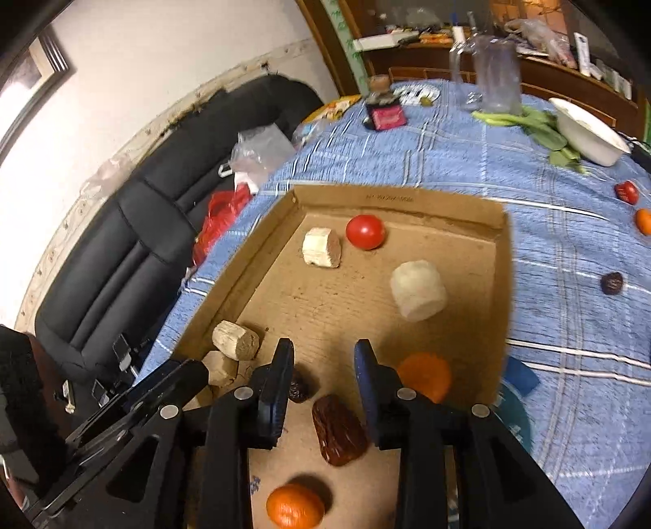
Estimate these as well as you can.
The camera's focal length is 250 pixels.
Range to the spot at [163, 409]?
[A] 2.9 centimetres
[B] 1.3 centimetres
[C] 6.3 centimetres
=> C
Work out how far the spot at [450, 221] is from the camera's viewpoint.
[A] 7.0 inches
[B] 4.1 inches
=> A
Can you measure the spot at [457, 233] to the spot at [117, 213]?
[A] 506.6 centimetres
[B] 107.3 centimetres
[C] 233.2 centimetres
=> B
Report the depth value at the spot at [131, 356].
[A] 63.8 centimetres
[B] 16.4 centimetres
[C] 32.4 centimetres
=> A
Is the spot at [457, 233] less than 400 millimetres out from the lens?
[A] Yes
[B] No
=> A
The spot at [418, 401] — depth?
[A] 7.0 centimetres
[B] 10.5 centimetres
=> A
